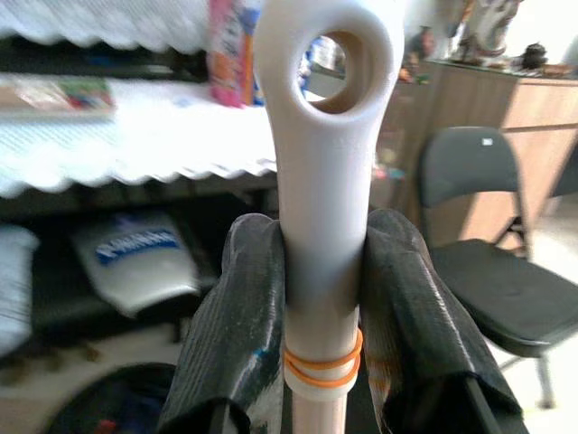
Operator: Depth of pixel (334, 198) from the viewer? Round it.
Robot: approx. 0.07 m
Operator: I'm trying to figure out if pixel (191, 48) or pixel (127, 105) is closer to the camera. Which?
Robot: pixel (127, 105)
Operator: depth of pixel (396, 323)
Round it.
Robot: approx. 0.06 m
Operator: what is distance of pixel (134, 247) to the camera
Round it.
Robot: approx. 0.70 m
